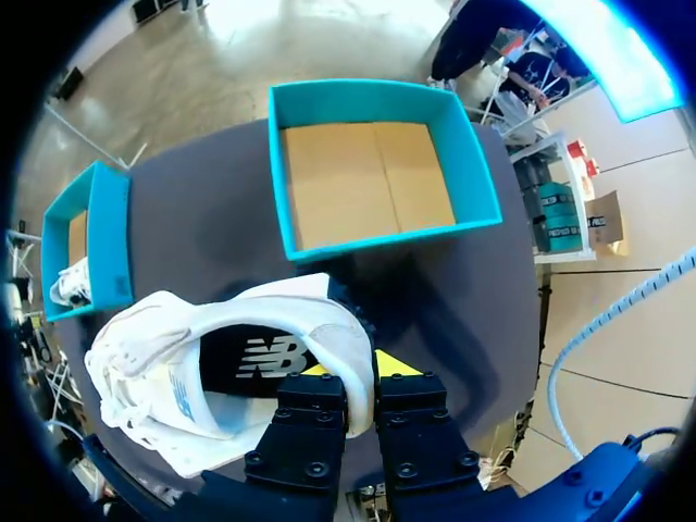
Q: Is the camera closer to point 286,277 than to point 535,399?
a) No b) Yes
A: b) Yes
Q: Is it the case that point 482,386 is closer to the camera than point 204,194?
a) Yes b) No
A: b) No
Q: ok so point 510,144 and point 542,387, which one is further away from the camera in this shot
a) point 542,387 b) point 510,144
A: a) point 542,387
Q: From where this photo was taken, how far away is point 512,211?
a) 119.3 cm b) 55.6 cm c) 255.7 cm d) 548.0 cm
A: b) 55.6 cm
